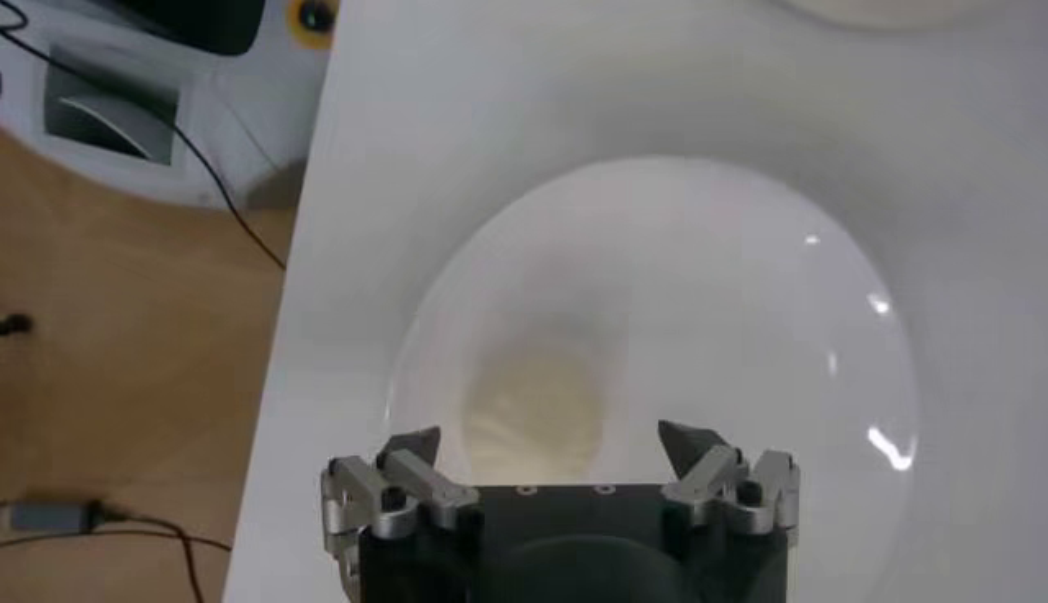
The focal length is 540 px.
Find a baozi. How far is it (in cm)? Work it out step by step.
Location: (533, 410)
Opposite edges: (464, 414), (603, 414)
Span in the image = 603 - 464 = 139 px
Physical span ≈ 8.1 cm
Depth = focal length * physical span / span in the image = 540 * 8.1 / 139 = 31.5 cm
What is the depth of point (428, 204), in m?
0.306
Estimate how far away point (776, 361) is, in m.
0.325
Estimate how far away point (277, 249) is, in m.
0.975
